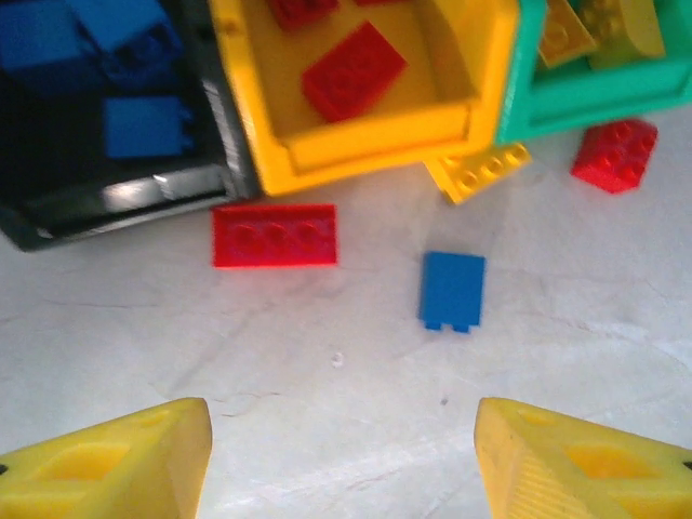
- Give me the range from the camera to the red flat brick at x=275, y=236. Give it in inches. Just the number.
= 8.6
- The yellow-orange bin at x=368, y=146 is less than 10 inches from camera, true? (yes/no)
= Yes
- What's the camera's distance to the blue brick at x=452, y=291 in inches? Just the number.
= 9.0
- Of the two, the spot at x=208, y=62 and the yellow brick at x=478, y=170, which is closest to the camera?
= spot at x=208, y=62
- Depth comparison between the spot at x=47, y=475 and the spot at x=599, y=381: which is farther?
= spot at x=599, y=381
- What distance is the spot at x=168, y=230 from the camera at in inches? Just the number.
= 9.3
